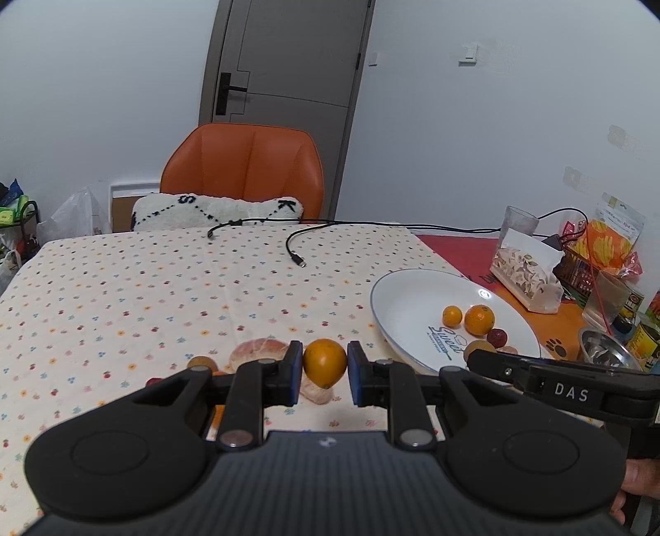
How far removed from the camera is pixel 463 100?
0.95m

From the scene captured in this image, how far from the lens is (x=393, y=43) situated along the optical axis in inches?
48.90

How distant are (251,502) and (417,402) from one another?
53 millimetres

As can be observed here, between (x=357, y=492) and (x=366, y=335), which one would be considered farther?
(x=366, y=335)

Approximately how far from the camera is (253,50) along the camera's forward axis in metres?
1.26

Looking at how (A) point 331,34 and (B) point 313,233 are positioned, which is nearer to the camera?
(B) point 313,233

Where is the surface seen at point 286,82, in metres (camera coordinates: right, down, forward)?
(-0.223, -1.055, 1.428)

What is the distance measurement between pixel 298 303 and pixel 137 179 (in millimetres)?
1526

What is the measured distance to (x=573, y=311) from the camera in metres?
0.47

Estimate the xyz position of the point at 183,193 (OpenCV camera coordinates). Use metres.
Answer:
(-0.409, -0.235, 0.782)

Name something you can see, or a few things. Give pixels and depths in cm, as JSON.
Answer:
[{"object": "orange", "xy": [324, 363], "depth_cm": 14.6}]

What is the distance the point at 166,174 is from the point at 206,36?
1.03m

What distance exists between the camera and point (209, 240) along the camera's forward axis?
455mm

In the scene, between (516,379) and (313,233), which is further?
(313,233)

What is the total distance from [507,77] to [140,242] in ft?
3.79

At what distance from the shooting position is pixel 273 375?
0.11 m

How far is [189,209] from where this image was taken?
2.387ft

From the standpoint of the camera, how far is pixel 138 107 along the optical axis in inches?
46.52
